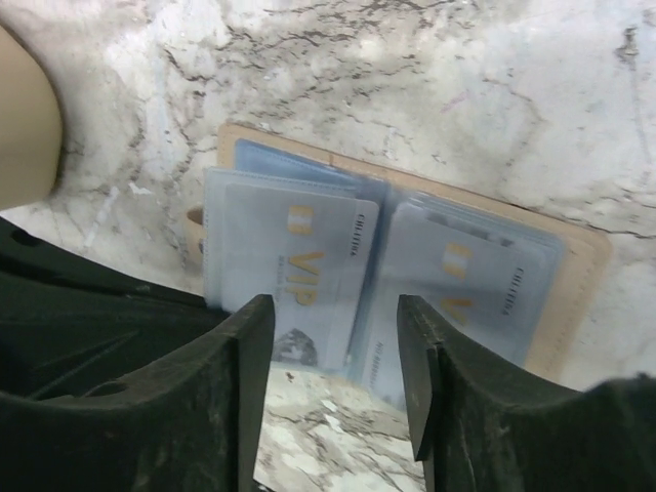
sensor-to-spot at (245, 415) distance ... 10.7 centimetres
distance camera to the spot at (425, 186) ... 15.8 centimetres
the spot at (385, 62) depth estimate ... 15.2 centimetres
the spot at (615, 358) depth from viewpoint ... 14.0 centimetres
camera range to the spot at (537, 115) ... 13.1 centimetres
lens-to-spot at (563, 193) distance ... 13.4 centimetres
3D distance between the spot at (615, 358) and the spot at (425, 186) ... 8.6 centimetres
